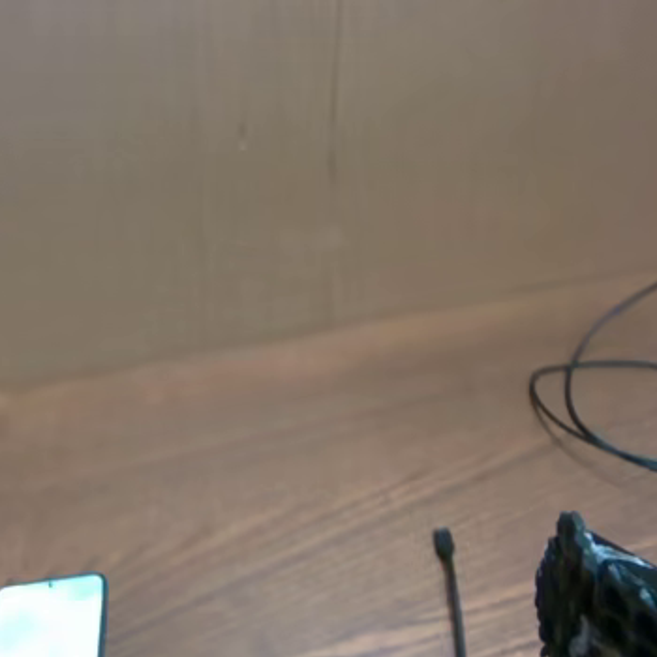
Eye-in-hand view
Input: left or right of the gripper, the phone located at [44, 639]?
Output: Left
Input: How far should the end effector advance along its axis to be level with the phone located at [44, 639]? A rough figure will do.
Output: Approximately 19 cm
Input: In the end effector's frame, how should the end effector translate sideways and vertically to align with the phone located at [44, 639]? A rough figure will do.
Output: 14 cm left, 27 cm down
